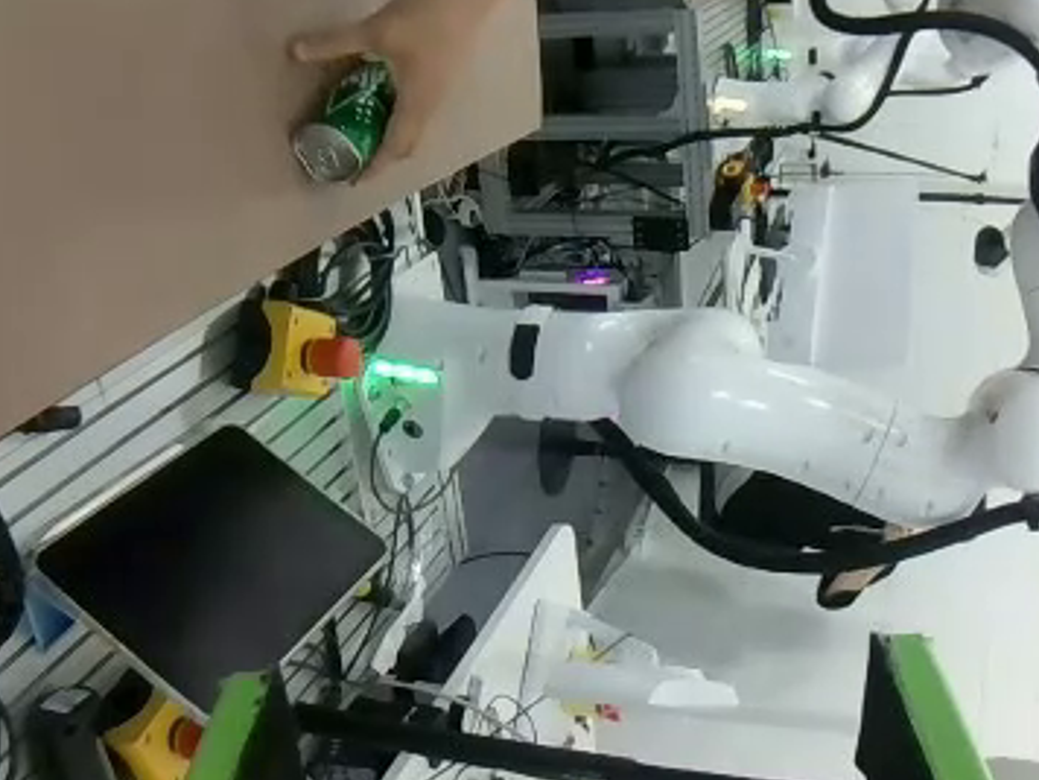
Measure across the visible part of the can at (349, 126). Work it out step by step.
True span ≈ 9.2 cm
Edges: (309, 175), (389, 78)
Span in pixels = √((389 − 309)² + (175 − 78)²) = 126 px
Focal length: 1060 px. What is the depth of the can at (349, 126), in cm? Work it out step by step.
Depth = focal length × true span ÷ span in pixels = 1060 × 9.2 ÷ 126 = 77.4 cm
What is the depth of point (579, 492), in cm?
401.4
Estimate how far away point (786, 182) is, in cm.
322.2
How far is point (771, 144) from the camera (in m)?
2.980
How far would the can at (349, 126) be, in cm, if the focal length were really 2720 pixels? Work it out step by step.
Depth = focal length × true span ÷ span in pixels = 2720 × 9.2 ÷ 126 = 198.6 cm
